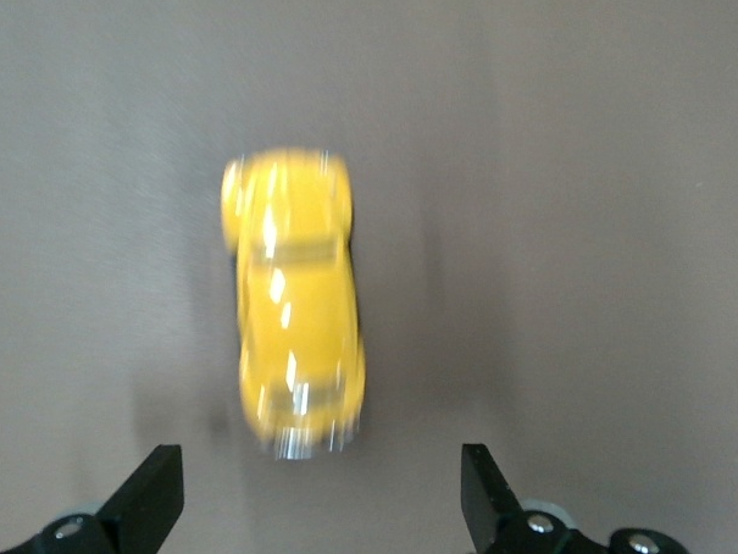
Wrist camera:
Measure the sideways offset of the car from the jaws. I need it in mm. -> Left 9mm.
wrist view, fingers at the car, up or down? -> Up.
